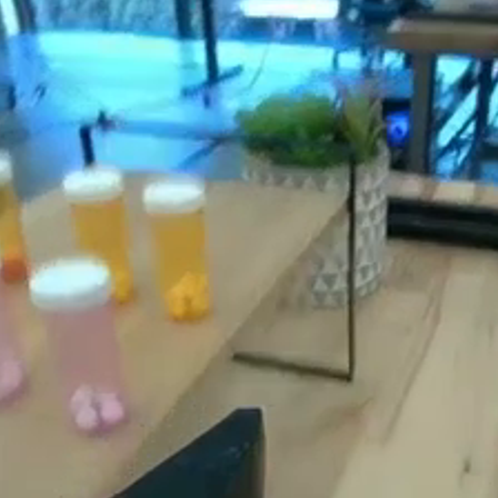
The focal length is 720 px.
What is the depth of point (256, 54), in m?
4.021
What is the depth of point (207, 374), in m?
0.307
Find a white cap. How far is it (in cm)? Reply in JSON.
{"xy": [72, 285], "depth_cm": 24.1}
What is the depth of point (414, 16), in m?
1.964
